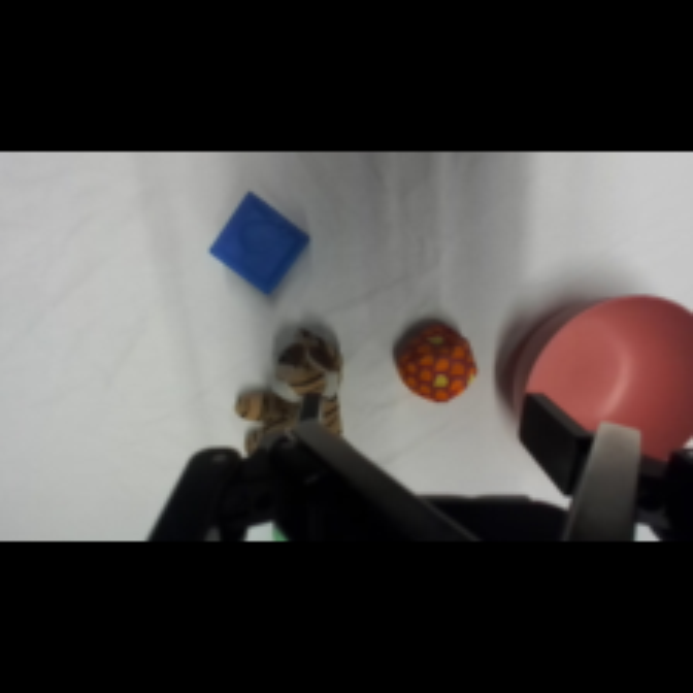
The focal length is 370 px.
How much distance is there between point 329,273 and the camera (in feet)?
1.14

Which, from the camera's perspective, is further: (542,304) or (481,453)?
(481,453)

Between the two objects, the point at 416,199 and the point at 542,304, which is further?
the point at 542,304

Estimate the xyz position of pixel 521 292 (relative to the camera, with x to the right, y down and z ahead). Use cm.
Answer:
(16.7, -5.7, 36.2)

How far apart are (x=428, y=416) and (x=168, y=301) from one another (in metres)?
0.28

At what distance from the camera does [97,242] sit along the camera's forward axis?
327 mm

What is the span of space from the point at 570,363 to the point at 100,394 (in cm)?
46.4

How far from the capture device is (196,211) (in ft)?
1.07

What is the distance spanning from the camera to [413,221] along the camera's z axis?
0.34 meters

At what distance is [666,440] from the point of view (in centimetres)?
35.8

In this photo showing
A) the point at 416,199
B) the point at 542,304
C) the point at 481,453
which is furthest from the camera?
the point at 481,453

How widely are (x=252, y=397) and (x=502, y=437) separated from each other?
10.40 inches

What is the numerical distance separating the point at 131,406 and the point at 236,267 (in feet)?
0.62

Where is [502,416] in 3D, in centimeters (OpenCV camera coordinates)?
(16.2, 6.8, 39.3)

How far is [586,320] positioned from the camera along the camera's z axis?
0.36 meters

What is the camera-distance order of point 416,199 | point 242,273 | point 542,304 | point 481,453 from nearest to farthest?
point 242,273 < point 416,199 < point 542,304 < point 481,453

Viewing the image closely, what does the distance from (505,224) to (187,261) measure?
0.959ft

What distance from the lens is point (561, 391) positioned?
0.39m

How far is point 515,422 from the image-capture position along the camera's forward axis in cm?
39.5

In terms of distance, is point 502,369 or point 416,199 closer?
point 416,199

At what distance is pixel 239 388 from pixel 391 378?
0.15m

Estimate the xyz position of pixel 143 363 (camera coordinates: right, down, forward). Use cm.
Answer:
(-19.4, 1.2, 35.5)

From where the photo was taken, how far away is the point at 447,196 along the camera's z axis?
33.6cm
